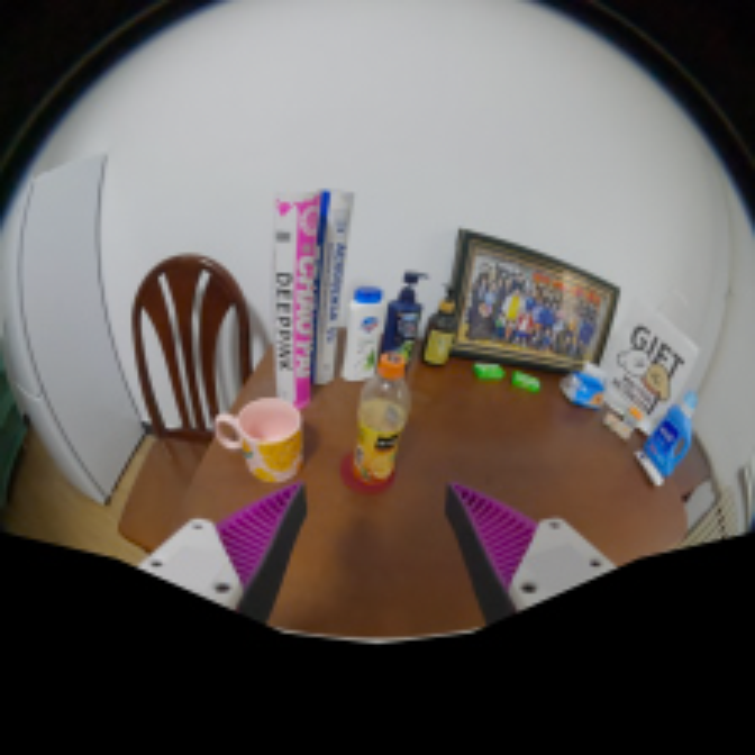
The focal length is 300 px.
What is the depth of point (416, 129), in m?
0.559
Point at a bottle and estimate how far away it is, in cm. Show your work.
Position in the image: (385, 412)
Edge pixels: (358, 414), (405, 418)
Apparent span = √((405 − 358)² + (418 − 414)²) = 47 px
Real span ≈ 5.7 cm
Depth = focal length × real span / apparent span = 300 × 5.7 / 47 = 36.4 cm
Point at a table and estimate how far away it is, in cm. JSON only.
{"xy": [406, 540], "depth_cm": 36.8}
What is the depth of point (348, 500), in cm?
41.6
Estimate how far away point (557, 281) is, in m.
0.739
